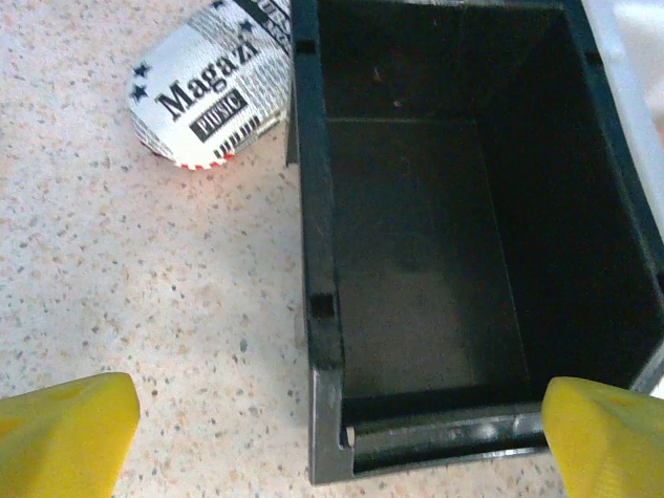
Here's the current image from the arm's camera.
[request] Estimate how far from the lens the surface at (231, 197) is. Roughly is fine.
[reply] 20 cm
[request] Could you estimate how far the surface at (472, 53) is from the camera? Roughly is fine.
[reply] 18 cm
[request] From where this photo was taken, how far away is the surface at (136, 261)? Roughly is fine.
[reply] 19 cm
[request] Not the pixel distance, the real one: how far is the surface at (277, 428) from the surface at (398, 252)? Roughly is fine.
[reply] 10 cm
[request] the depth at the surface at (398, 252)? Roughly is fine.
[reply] 20 cm
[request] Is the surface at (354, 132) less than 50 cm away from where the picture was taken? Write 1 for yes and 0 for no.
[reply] 1
